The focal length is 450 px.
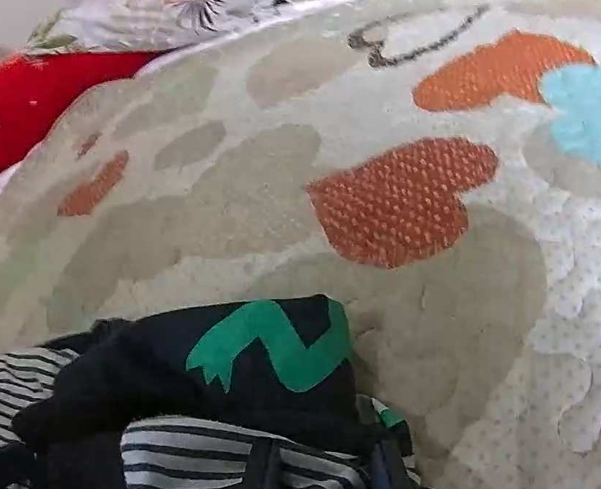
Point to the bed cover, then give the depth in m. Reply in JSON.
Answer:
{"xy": [583, 285], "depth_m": 0.130}

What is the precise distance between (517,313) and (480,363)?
22mm

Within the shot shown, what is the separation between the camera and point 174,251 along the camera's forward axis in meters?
0.241

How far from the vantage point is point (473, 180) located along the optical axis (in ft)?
0.604

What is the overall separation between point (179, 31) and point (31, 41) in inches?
11.41

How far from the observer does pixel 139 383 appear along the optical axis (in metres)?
0.128

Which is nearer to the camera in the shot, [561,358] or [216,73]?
[561,358]

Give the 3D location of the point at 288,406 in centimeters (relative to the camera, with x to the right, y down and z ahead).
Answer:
(-0.4, 4.4, 11.6)

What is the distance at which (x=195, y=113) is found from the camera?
1.267ft

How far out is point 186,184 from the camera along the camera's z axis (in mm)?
292

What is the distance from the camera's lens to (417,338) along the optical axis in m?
0.142

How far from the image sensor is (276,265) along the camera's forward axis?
19.7 cm

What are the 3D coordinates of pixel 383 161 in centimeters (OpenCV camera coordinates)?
(4.1, -4.3, 22.0)

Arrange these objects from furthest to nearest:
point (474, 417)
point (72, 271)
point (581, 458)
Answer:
point (72, 271)
point (474, 417)
point (581, 458)

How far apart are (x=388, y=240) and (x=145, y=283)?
0.435ft

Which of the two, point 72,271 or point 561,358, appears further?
point 72,271

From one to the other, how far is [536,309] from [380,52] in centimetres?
26.0

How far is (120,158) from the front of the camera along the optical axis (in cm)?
39.4
